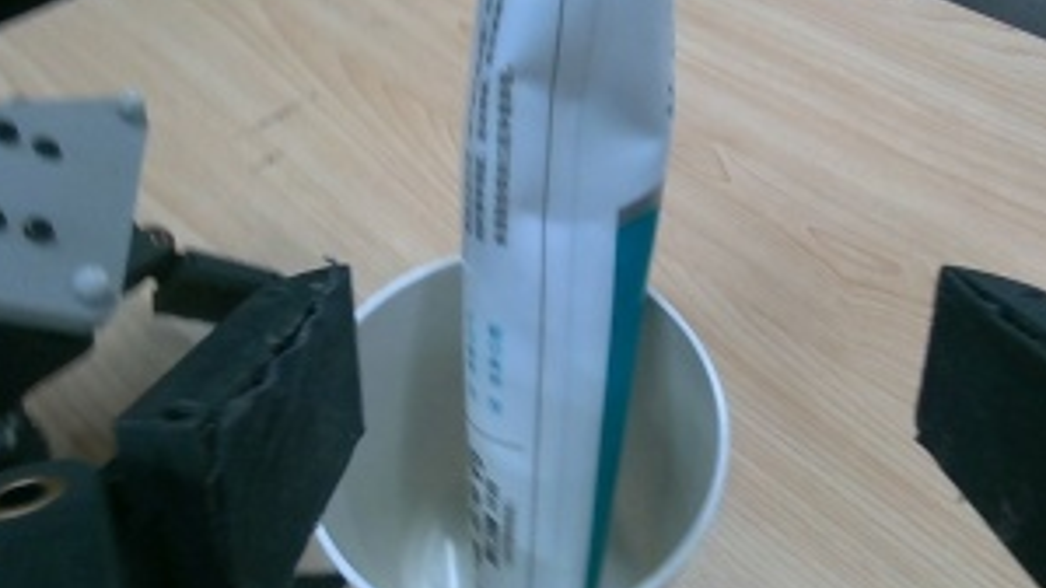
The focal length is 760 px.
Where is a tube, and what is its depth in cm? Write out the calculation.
Location: (568, 190)
Endpoints: (464, 221), (653, 238)
Span in pixels = √((653 - 464)² + (238 - 221)²) = 190 px
Physical span ≈ 3.4 cm
Depth = focal length · physical span / span in pixels = 760 · 3.4 / 190 = 13.6 cm
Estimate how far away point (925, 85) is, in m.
0.352
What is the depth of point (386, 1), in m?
0.382
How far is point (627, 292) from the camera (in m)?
0.141
